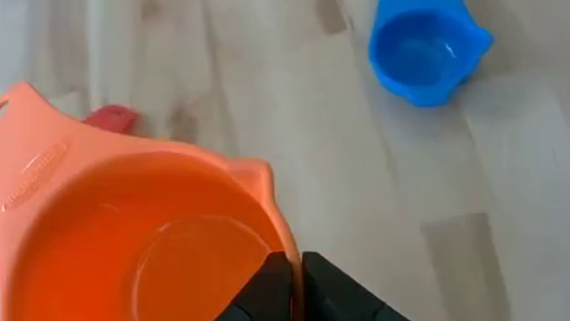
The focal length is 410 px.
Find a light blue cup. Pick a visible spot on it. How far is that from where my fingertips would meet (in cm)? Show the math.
Where the fingertips would meet: pixel (299, 272), depth: about 11.0 cm
Light blue cup: pixel (430, 45), depth: about 21.7 cm
Forward = object depth - fingertip depth = 21.7 - 11.0 = 10.7 cm
Right of the fingertips: about 8.0 cm
Down from the fingertips: about -10.3 cm
Total distance = sqrt(forward^2 + right^2 + down^2) = sqrt(10.7^2 + 8.0^2 + (-10.3)^2) = 16.9 cm
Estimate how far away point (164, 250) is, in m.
0.133
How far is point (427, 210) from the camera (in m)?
0.204
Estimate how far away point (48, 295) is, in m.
0.123
